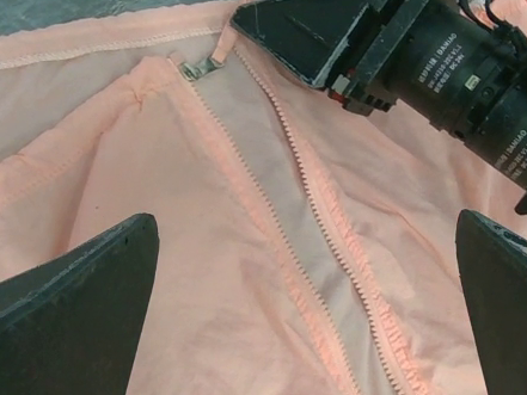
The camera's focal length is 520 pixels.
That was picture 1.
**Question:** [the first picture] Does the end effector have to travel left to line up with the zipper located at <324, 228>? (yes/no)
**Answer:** no

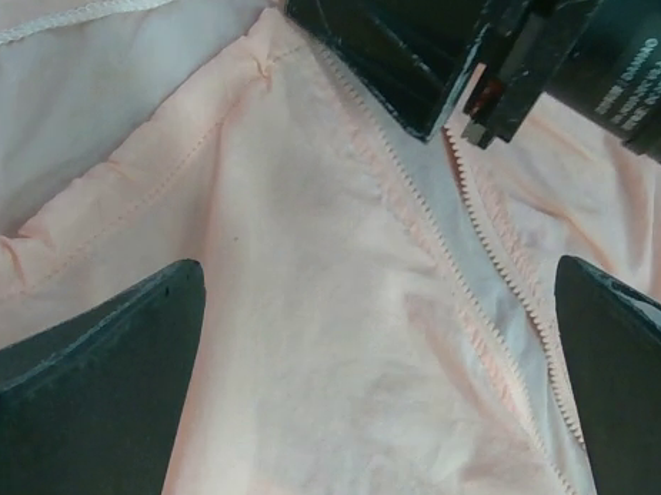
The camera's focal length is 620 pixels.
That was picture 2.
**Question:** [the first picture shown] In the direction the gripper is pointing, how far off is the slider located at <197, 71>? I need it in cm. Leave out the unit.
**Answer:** 16.3

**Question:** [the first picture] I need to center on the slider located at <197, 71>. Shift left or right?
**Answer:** left

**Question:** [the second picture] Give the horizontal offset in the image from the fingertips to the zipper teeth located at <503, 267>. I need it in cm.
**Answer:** 5.9 right

